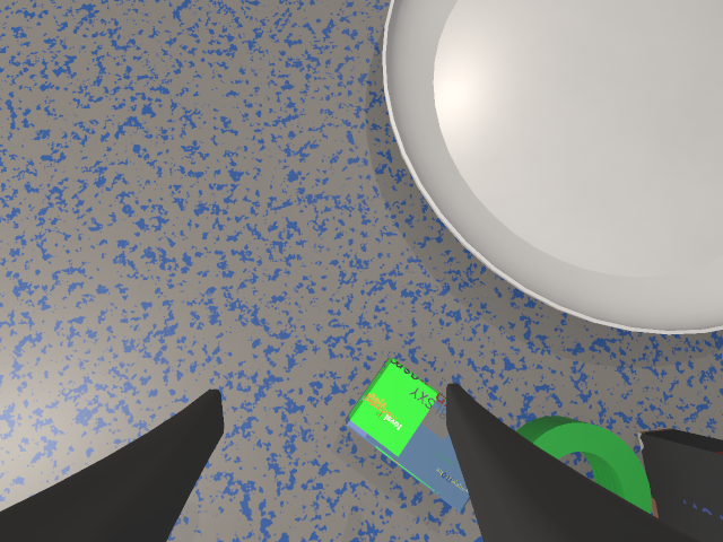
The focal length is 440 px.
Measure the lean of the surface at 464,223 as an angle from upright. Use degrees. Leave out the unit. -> 63
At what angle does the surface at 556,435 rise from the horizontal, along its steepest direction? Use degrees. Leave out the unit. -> 1
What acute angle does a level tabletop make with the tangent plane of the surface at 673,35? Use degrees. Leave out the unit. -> 0
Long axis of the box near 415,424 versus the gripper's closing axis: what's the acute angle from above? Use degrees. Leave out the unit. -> 38
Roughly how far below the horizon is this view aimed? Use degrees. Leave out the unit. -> 79
